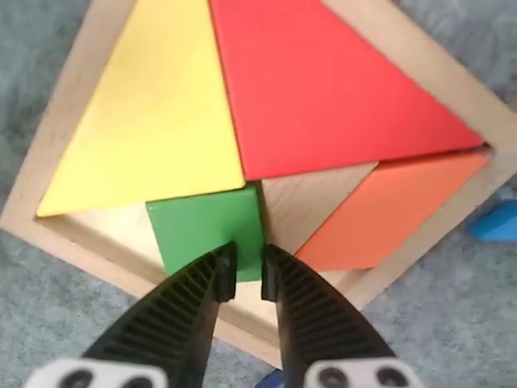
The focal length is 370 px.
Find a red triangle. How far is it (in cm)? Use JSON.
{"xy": [323, 90], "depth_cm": 9.6}
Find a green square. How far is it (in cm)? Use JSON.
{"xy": [205, 230], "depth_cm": 11.7}
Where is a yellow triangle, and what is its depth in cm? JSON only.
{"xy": [153, 130], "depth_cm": 10.4}
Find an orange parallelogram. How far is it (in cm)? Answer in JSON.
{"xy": [388, 210], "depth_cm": 11.1}
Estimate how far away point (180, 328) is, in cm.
8.6
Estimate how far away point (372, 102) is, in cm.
9.6
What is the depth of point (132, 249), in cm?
12.7
